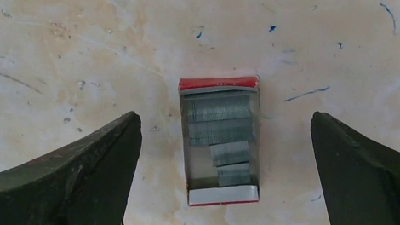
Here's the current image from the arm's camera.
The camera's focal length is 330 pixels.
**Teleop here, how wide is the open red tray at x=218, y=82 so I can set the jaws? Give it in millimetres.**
around 38 mm

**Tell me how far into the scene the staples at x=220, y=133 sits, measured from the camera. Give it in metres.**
around 0.167 m

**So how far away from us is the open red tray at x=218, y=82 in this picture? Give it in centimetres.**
around 15.9 cm

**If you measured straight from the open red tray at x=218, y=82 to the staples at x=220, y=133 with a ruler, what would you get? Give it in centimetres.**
around 2.7 cm

